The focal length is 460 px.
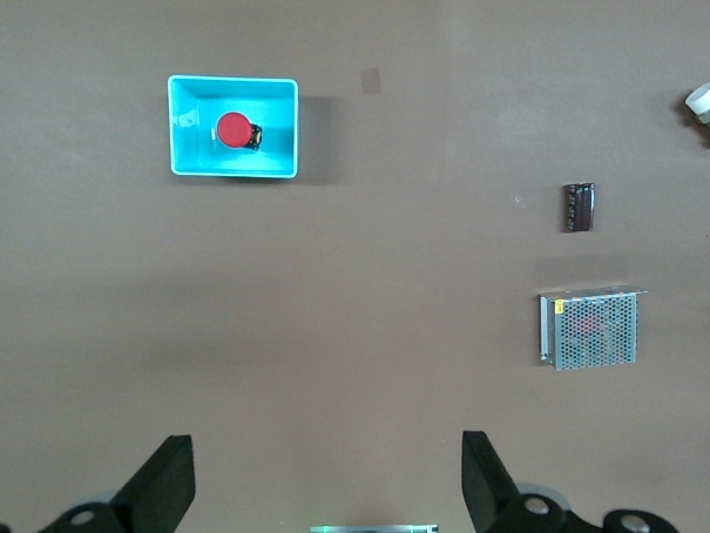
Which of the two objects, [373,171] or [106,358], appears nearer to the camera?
[373,171]

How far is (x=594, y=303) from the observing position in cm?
59.7

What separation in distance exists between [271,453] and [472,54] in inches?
24.26

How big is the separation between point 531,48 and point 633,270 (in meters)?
0.329

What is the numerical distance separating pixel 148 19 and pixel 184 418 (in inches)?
21.05

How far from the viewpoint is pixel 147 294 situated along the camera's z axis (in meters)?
0.624

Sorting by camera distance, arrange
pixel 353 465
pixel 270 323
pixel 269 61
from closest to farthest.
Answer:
pixel 269 61 → pixel 270 323 → pixel 353 465

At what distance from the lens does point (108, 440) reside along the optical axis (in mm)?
666

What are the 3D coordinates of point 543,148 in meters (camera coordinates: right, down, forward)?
(0.247, -0.154, 0.591)

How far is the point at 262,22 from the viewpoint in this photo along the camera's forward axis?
562mm

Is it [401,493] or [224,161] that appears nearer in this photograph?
[224,161]

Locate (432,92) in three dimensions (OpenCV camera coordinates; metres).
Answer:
(0.099, -0.222, 0.578)

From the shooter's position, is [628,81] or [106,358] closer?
[628,81]

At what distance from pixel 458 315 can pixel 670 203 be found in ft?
1.056

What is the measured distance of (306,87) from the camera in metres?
0.576

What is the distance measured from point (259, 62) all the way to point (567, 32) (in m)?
0.387

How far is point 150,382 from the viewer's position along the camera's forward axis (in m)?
0.648

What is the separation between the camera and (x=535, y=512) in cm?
10.0

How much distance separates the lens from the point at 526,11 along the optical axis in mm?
560

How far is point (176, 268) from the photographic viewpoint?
61.7 centimetres

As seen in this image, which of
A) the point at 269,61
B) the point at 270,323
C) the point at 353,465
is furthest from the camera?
the point at 353,465

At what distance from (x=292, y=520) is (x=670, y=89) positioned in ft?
2.641

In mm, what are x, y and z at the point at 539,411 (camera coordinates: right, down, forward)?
(271, 213, 661)
